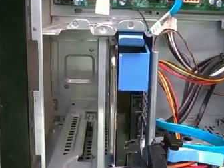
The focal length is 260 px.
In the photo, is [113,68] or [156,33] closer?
[113,68]

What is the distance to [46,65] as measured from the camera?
300 mm

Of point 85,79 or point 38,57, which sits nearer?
point 38,57

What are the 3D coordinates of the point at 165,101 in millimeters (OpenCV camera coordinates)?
(69, 23, 346)

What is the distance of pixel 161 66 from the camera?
0.280 m

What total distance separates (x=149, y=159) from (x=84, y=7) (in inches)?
8.64

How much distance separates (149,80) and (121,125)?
0.039 m

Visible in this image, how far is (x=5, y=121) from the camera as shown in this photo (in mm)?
168

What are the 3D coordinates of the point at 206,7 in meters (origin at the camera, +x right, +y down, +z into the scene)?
(0.116, -0.094, 0.309)

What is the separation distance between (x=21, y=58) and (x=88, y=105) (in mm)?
197

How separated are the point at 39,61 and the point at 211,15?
0.242 metres

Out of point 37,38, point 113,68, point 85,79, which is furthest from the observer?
point 85,79

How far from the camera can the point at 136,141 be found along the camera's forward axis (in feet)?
0.597

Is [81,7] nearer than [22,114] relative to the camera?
No

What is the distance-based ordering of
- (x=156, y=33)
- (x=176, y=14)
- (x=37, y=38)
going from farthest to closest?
(x=176, y=14) → (x=156, y=33) → (x=37, y=38)

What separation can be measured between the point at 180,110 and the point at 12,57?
188 mm

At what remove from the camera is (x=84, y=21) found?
168mm

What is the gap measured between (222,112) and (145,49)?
229 millimetres

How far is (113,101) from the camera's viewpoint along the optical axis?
19.0 cm

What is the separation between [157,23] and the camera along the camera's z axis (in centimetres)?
25.8

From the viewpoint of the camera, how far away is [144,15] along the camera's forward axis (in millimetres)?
314

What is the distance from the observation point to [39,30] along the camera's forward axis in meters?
0.161

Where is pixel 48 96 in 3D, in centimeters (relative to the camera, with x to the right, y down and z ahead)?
(-7.1, 1.3, 30.0)
